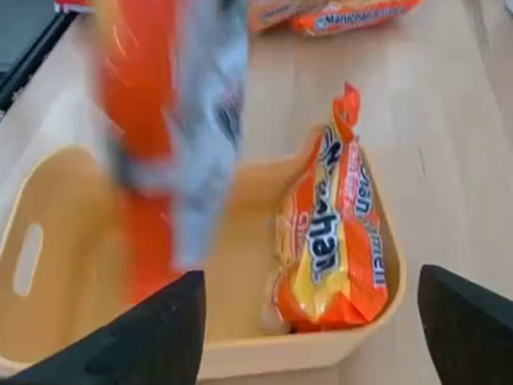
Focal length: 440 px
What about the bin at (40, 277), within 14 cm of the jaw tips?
no
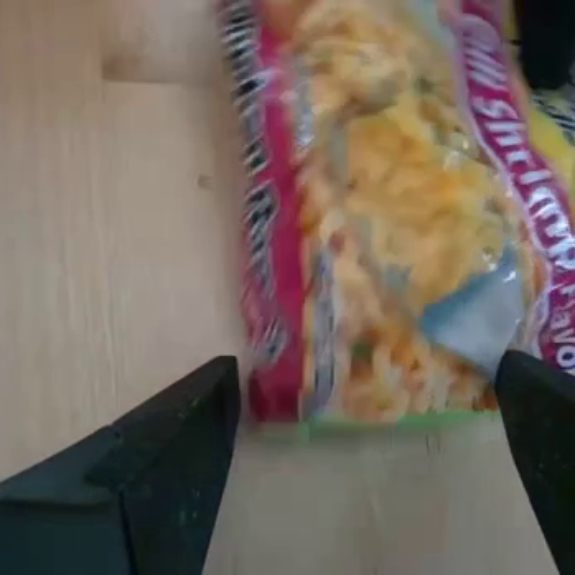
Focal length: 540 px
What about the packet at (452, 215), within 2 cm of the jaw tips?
no
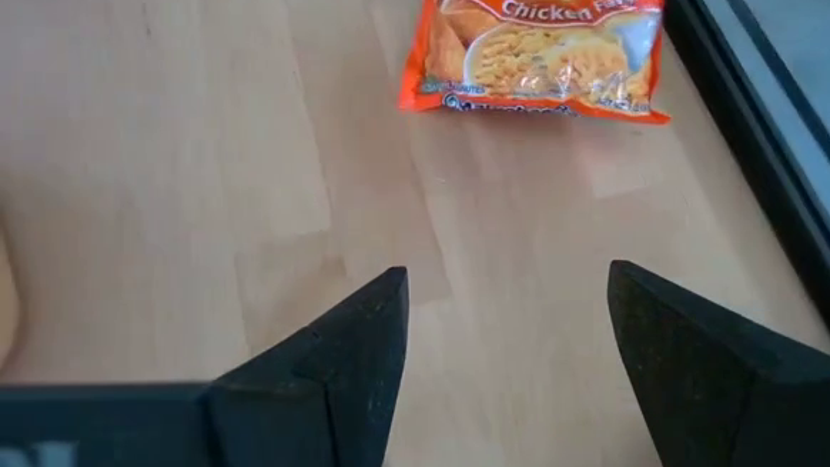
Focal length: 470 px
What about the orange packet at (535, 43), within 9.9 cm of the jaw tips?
no
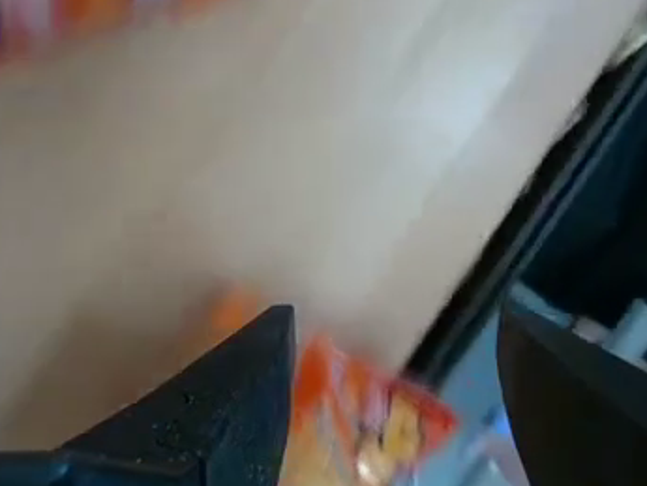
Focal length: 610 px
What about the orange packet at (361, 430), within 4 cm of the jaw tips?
no
